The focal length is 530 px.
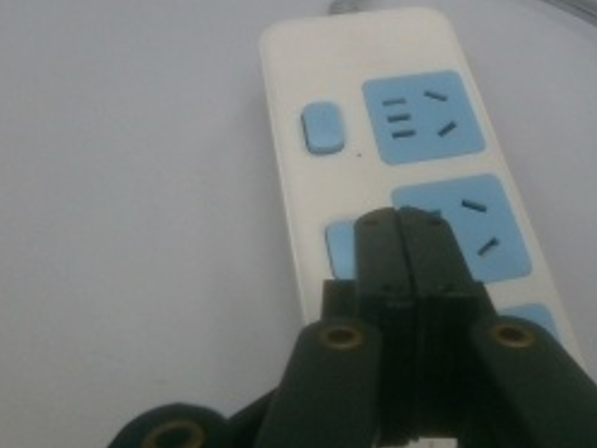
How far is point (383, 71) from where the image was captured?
0.18 meters

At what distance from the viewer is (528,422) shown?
5.4cm

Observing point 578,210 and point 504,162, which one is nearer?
point 504,162

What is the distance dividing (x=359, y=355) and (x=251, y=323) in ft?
0.35

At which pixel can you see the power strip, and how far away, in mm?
(395,145), 163 mm

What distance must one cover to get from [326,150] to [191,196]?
0.06 m

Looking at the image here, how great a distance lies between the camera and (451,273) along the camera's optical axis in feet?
0.28

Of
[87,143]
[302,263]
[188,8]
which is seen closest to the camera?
[302,263]

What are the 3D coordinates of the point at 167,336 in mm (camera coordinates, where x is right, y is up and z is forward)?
(-41, -35, 170)

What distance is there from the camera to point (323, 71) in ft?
0.58

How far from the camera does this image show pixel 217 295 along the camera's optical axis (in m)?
0.18

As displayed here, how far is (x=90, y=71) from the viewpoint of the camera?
219 millimetres

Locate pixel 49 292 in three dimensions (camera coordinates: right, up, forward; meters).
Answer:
(-0.080, -0.022, 0.178)

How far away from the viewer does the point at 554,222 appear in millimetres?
183

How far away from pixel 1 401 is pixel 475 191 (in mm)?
154

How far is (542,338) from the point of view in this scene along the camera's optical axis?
0.07 m

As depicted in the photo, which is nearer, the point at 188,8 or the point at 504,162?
the point at 504,162

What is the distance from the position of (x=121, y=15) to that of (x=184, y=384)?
16.1cm
